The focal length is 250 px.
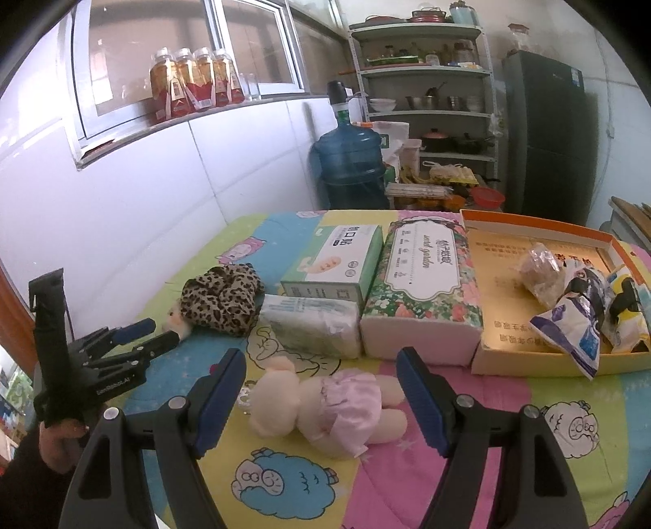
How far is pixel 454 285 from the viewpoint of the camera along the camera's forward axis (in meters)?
0.16

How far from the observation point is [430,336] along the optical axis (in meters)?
0.15

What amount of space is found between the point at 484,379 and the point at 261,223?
0.45 meters

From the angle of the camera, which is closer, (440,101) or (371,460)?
(371,460)

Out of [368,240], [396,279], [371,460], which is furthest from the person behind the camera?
[368,240]

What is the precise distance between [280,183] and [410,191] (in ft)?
1.67

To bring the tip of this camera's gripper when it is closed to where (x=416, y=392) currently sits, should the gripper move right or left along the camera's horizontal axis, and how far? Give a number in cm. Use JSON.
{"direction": "right", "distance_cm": 3.5}

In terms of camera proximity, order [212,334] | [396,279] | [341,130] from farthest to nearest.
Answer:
1. [341,130]
2. [212,334]
3. [396,279]

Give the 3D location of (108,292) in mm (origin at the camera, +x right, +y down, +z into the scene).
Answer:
(-345, 12, 292)

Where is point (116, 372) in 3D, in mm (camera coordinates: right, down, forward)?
(-168, 71, 142)

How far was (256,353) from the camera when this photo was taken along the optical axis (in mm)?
227

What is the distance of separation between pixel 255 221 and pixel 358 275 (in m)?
0.38

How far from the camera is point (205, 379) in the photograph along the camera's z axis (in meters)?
0.08

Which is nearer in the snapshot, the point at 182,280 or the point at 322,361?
the point at 322,361

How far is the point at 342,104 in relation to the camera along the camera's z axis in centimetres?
75.9

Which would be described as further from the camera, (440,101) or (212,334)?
(440,101)

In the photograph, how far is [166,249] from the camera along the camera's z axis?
399mm

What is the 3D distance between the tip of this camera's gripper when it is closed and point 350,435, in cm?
5.5

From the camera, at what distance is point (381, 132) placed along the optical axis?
1.08m

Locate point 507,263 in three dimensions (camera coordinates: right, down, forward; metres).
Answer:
(0.218, -0.025, 0.235)

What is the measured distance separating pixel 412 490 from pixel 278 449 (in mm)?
98

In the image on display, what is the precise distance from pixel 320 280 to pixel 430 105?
1973mm

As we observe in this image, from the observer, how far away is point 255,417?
147 mm

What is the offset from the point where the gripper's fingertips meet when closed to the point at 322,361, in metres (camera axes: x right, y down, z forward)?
(-0.002, 0.029, 0.077)

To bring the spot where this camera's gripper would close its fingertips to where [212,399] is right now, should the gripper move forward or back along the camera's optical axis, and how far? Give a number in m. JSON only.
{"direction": "back", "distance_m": 0.054}

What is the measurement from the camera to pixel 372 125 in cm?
106.2

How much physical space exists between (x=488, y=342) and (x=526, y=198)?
6.084 feet
